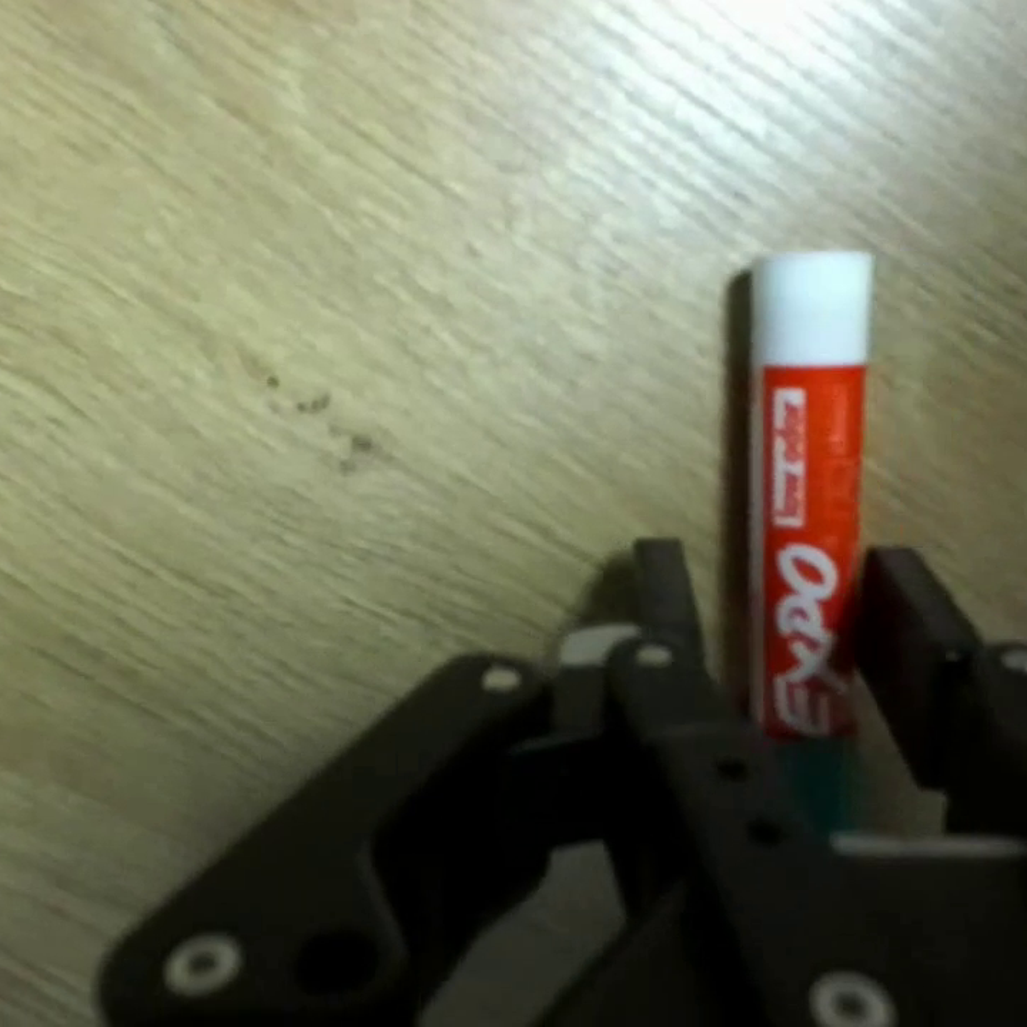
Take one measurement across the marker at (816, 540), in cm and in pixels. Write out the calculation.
True span ≈ 1.8 cm
Edges: (750, 540), (859, 541)
Span in pixels = √((859 - 750)² + (541 - 540)²) = 109 px
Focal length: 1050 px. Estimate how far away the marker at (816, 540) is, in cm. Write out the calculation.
Distance from the camera = focal length × true span / span in pixels = 1050 × 1.8 / 109 = 17.3 cm
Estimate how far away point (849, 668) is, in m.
0.177
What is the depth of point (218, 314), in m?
0.178
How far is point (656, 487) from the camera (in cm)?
18.5
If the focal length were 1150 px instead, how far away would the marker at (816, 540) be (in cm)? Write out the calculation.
Distance from the camera = focal length × true span / span in pixels = 1150 × 1.8 / 109 = 19.0 cm
